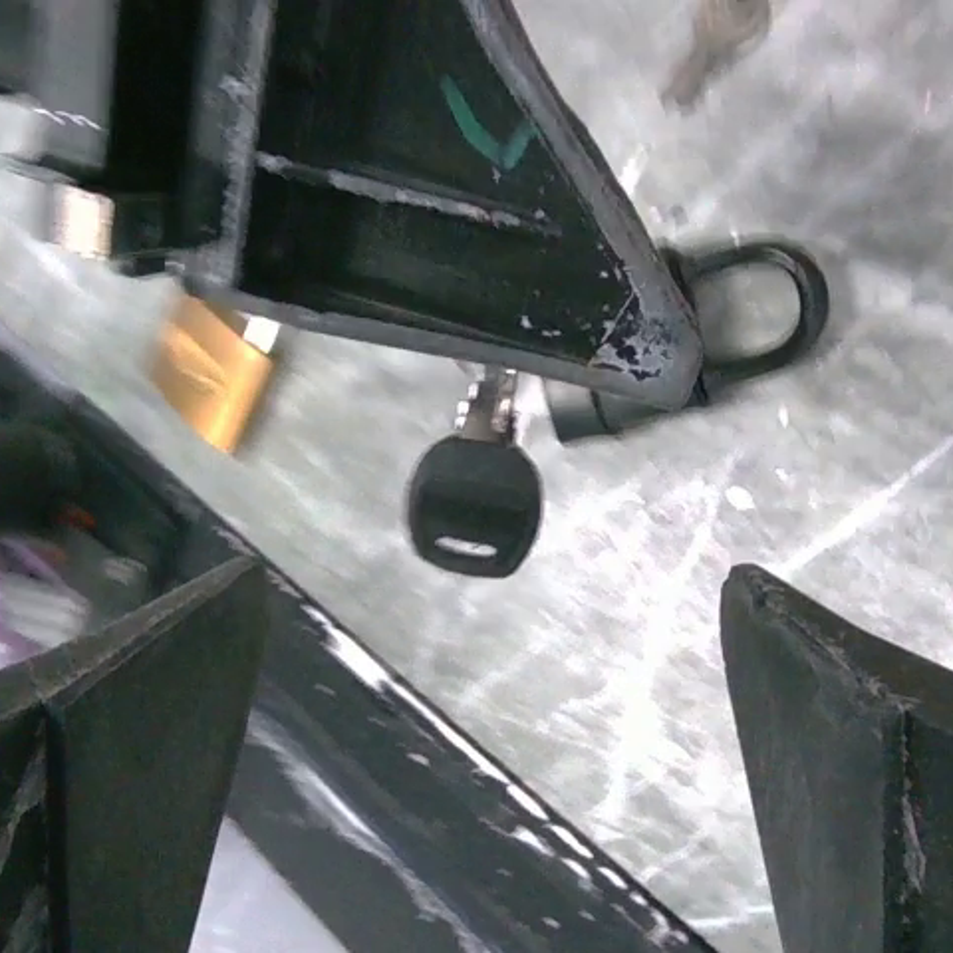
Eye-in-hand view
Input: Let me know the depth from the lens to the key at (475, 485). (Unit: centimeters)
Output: approx. 16.5 centimeters
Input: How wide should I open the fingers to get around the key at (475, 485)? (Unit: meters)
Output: approx. 0.024 meters
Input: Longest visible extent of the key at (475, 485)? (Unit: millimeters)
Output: approx. 38 millimeters
